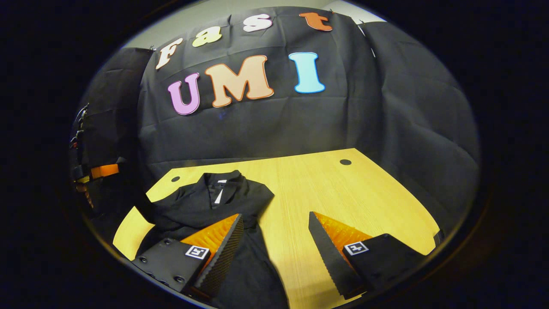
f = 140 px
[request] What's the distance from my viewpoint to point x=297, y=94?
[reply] About 63.1 cm.
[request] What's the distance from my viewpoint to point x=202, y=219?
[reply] About 33.9 cm.
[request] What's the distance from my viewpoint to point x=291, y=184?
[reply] About 48.0 cm.
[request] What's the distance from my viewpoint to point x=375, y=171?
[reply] About 44.8 cm.
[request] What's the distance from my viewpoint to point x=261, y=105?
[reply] About 68.5 cm.
